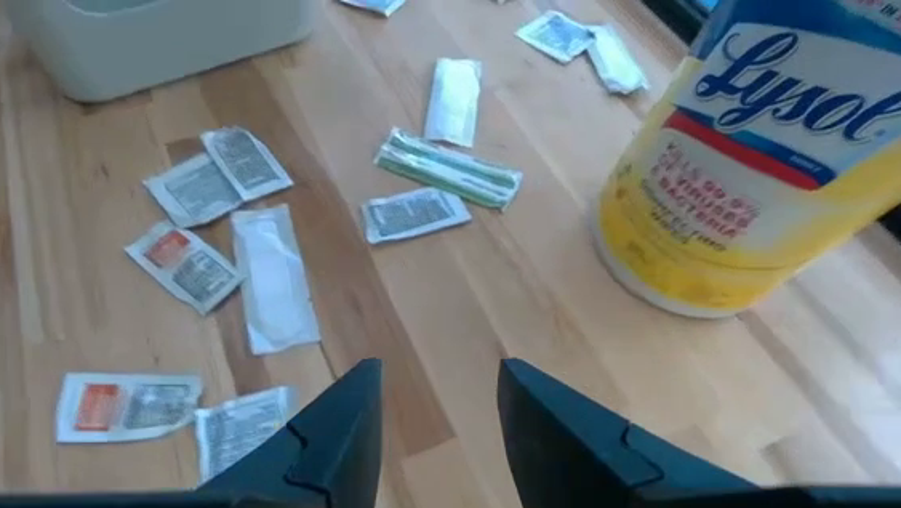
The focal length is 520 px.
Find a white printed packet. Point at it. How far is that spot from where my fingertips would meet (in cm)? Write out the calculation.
Where the fingertips would meet: at (448, 376), depth ≈ 10.9 cm
White printed packet: at (191, 270), depth ≈ 27.5 cm
Ahead = object depth - fingertip depth = 27.5 - 10.9 = 16.6 cm
Right of the fingertips ≈ -12.1 cm
Down from the fingertips ≈ -2.8 cm
Total distance = sqrt(ahead^2 + right^2 + down^2) = sqrt(16.6^2 + (-12.1)^2 + (-2.8)^2) = 20.7 cm
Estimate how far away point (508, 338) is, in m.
0.273
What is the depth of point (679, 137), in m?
0.224
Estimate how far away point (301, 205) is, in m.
0.305
